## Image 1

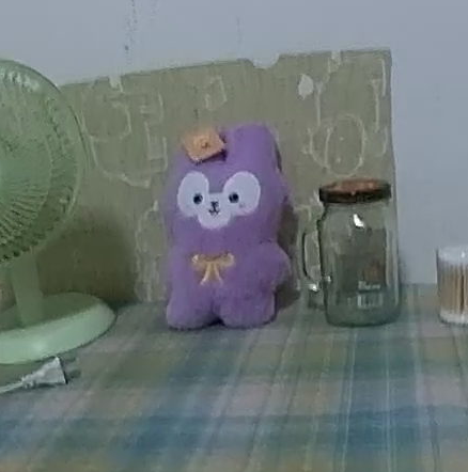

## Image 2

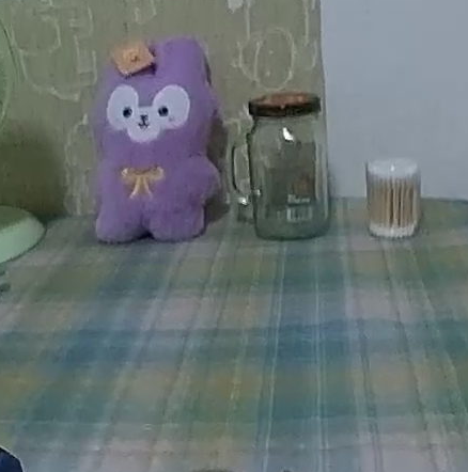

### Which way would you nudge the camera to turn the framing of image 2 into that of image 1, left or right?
left

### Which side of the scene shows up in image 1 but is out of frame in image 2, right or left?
left

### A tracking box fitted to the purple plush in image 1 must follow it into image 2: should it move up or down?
up

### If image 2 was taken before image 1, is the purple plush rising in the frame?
no

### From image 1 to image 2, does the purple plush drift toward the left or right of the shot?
left

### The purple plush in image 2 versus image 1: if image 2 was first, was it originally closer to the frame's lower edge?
no

